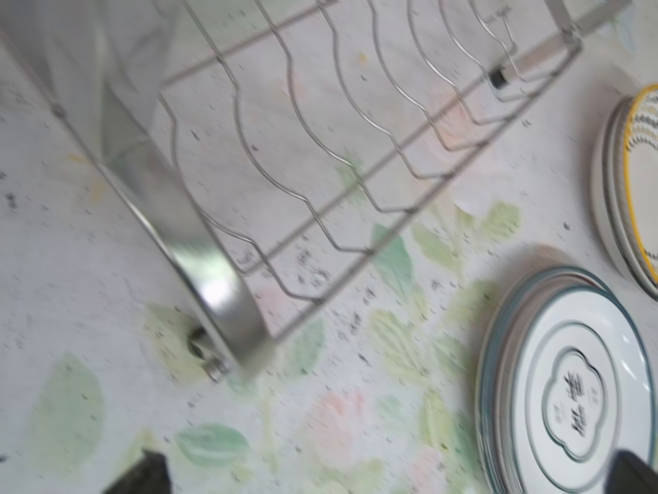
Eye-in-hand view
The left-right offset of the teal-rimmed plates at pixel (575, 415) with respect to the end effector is 0.146 m to the right.
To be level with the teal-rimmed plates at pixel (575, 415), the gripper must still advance 0.190 m.
